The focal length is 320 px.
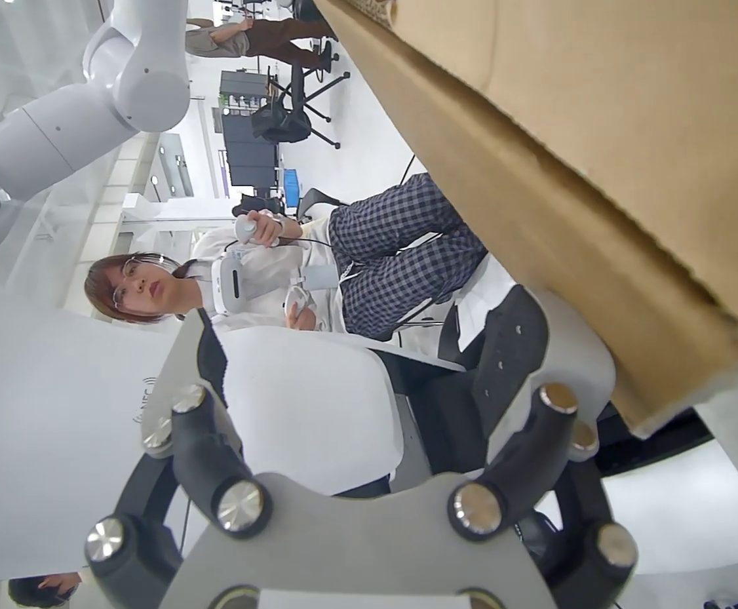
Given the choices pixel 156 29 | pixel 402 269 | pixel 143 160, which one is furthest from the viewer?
pixel 143 160

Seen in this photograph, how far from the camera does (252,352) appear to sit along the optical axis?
30.7cm

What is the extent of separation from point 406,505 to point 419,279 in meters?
0.70

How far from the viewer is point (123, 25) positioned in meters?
0.34

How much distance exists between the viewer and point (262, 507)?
5.6 centimetres

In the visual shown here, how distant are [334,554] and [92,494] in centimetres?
26.7

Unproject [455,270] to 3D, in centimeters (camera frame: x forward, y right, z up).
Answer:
(71.7, 19.4, 7.8)

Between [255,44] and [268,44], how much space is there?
9.9 cm

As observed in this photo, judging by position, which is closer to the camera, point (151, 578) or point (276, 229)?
point (151, 578)

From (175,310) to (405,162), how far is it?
1.27 metres

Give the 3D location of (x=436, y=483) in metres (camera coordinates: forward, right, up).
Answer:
(0.062, 0.013, -0.036)

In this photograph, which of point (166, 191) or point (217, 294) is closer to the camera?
point (217, 294)

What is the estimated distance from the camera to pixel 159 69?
37.4 cm

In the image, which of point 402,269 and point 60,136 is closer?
point 60,136

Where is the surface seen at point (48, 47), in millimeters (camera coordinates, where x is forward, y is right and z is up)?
(3478, -4169, 3325)

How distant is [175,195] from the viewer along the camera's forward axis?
4.84 m

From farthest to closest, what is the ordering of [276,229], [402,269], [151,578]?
[276,229], [402,269], [151,578]

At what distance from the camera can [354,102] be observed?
7.315 feet

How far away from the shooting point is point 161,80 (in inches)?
15.15

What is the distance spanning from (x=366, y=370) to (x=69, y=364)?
10.23 inches

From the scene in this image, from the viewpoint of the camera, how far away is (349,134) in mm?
2399

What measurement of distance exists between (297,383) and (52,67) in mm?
6181

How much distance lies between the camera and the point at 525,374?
0.273 ft
